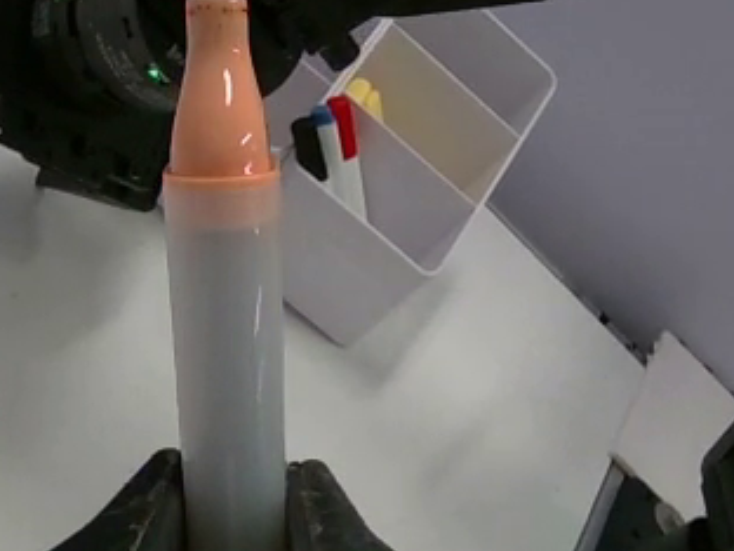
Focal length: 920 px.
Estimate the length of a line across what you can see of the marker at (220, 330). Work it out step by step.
Real size ≈ 1.4 cm
Edge pixels: (171, 332), (279, 329)
Size in pixels = √((279 − 171)² + (332 − 329)²) = 108 px
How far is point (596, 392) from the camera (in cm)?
62.3
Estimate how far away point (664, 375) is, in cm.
68.1
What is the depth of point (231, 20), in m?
0.105
